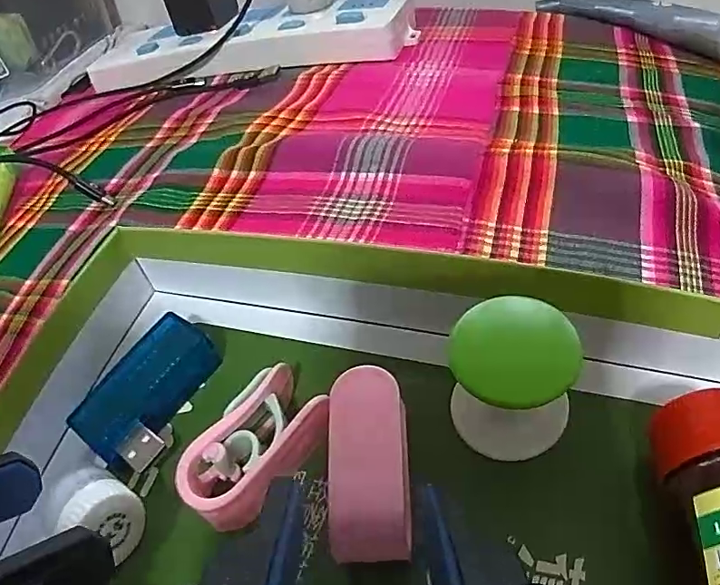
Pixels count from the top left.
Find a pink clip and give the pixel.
[369, 472]
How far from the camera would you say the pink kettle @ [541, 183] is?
not in frame
